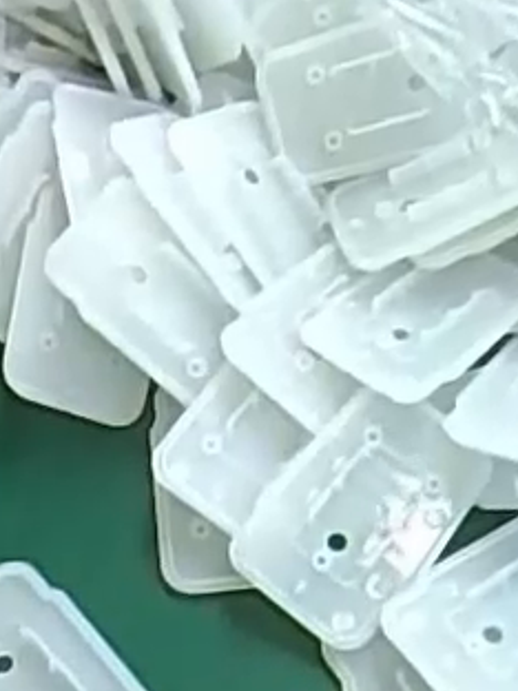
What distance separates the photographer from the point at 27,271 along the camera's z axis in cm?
37.8

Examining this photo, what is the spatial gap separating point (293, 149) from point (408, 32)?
4.8 centimetres

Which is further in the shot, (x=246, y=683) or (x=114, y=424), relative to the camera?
(x=114, y=424)

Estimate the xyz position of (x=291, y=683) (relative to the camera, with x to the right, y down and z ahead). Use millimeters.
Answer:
(8, 86, 328)

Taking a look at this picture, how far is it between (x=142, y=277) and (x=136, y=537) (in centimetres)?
7.2

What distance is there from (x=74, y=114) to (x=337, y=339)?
10.4 centimetres

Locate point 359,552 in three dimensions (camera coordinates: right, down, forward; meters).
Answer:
(0.026, 0.054, 0.335)

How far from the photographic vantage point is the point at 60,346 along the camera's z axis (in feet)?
1.195

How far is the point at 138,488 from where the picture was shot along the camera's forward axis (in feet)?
1.183

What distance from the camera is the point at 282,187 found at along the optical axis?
394 millimetres

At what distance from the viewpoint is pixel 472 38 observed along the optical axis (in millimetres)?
384

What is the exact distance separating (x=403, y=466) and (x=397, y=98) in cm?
11.5

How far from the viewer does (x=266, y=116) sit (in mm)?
399

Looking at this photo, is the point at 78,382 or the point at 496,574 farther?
the point at 78,382

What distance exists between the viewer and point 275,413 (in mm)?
357

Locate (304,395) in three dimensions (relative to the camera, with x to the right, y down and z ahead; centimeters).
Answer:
(1.2, 1.4, 35.7)

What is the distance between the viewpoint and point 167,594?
13.57 inches

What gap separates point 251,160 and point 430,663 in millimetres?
159

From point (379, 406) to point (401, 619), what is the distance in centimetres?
5.8

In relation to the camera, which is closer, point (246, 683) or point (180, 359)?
point (246, 683)

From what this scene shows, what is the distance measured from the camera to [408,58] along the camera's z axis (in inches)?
15.17
